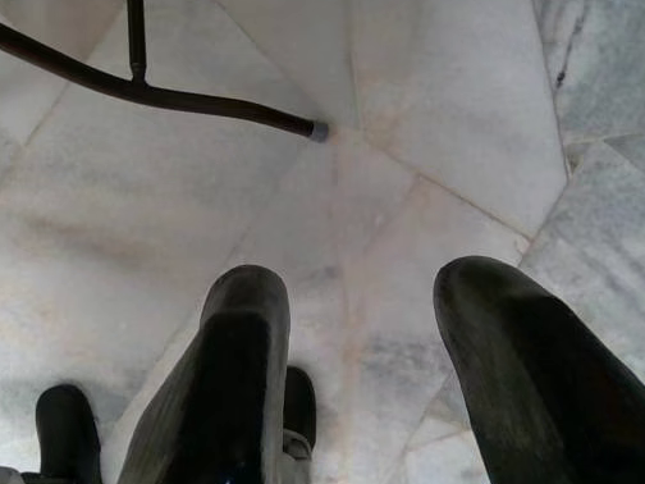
I want to know how far point (472,74) is from the camera. I need it in mm.
689 mm
Depth reading at point (438,450) (mm)?
622 mm
quick q: point (306,19) under 340 mm from the cam? Answer yes or no.
no
How far is point (301,322) to point (470,190) (mm)?
271 mm
How far does the camera sit from point (470,190) (mm)?
665 mm
